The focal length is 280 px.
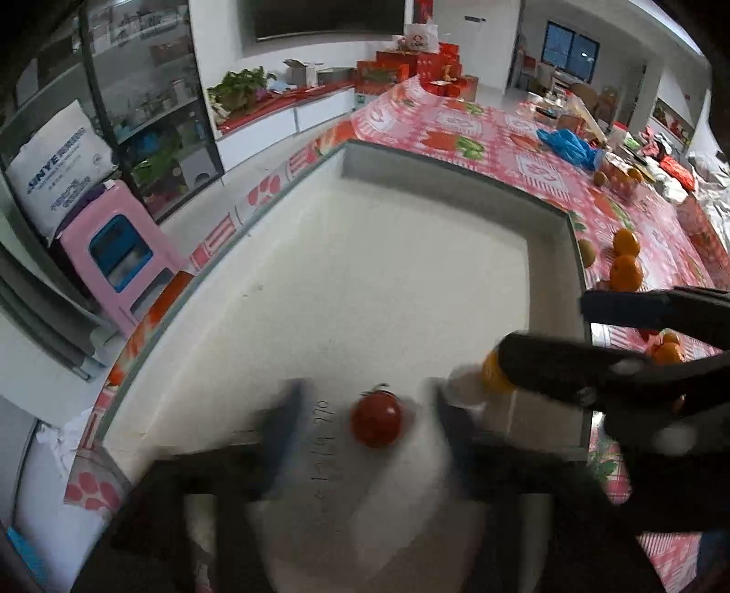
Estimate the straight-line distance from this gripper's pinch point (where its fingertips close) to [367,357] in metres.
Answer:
0.02

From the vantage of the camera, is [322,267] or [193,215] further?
[193,215]

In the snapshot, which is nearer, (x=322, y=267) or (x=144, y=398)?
(x=144, y=398)

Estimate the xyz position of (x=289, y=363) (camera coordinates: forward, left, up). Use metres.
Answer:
(0.143, 0.041, -0.027)

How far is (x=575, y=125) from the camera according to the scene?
0.66 metres

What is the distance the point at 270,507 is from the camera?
0.332ft

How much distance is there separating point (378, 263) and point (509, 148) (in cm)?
33.3

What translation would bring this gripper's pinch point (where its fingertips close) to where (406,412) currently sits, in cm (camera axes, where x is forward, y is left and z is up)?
(0.1, -1.9, -1.4)

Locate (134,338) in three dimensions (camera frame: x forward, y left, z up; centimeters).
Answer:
(11.1, 12.4, -1.4)

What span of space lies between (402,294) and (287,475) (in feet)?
0.39

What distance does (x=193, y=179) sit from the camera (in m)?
1.07

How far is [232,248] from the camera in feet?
0.49

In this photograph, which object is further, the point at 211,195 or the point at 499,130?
the point at 211,195

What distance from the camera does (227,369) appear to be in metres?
0.14

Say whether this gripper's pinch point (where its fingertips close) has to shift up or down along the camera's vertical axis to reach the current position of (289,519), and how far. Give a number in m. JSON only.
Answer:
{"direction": "down", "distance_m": 0.060}

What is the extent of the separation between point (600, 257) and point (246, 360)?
322 mm

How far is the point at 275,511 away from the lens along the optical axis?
3.95 inches

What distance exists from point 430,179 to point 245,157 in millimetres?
1445

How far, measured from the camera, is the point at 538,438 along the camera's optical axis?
0.395ft

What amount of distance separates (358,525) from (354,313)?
113 millimetres

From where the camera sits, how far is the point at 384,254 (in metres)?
0.19

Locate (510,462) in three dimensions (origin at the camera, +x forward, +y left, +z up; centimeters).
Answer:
(6.0, -3.8, -4.0)

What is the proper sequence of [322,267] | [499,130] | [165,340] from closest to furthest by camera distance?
1. [165,340]
2. [322,267]
3. [499,130]

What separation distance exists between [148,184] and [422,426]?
138.0 cm

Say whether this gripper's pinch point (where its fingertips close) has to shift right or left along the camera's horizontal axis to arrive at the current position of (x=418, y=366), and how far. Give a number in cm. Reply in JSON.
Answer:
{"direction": "right", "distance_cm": 2.7}

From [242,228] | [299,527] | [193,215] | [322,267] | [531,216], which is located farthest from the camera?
[193,215]

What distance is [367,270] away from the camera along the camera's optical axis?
0.18m
